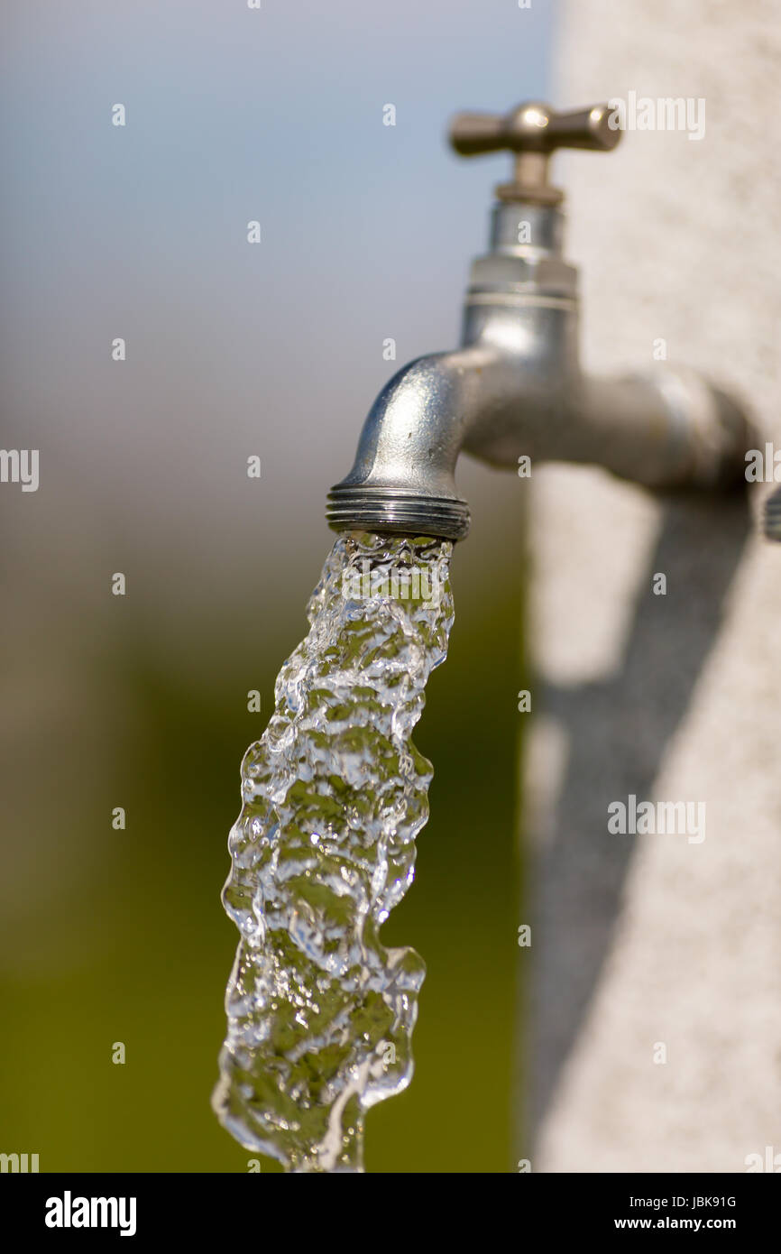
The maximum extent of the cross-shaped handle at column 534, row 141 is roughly 3.2 centimeters.
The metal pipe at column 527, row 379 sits 37.7 centimeters from the camera.
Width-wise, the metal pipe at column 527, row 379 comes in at 8.4 centimeters.
